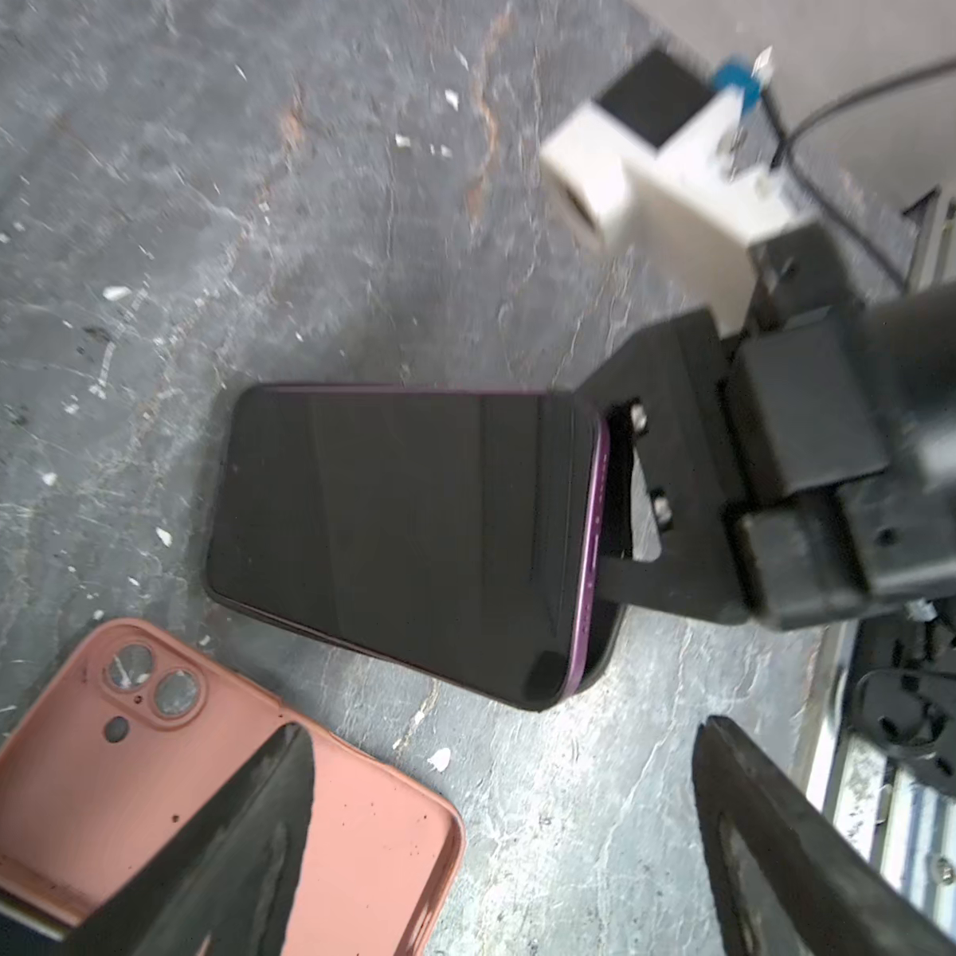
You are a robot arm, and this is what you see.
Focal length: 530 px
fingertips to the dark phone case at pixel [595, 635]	5 cm
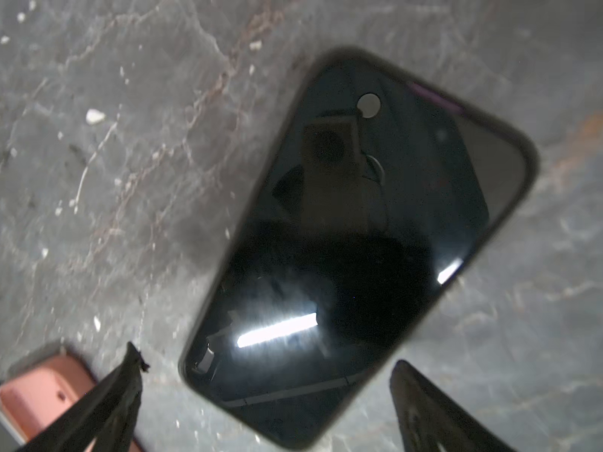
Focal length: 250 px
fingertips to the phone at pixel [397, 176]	8 cm
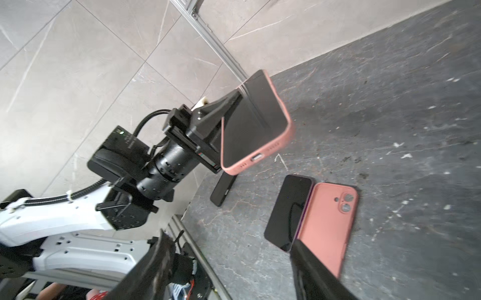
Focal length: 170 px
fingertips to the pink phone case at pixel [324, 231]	27 cm
